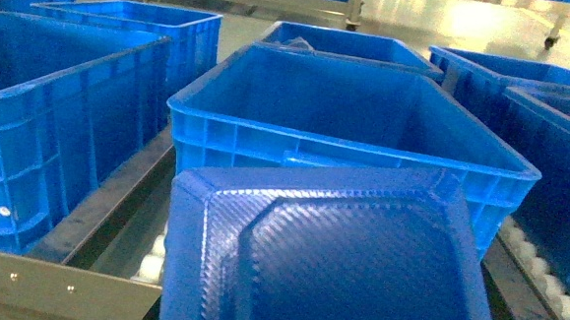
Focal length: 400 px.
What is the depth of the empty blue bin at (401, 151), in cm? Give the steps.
Physical size ≈ 31.4 cm
Edge pixels: (184, 90), (528, 188)
Size in pixels = √((528 − 184)² + (188 − 90)²) = 358 px
Distance from the camera = focal length × physical size ÷ size in pixels = 400 × 31.4 ÷ 358 = 35.1 cm
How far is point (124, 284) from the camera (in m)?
0.342
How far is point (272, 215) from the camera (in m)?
0.073
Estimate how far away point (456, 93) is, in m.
0.871
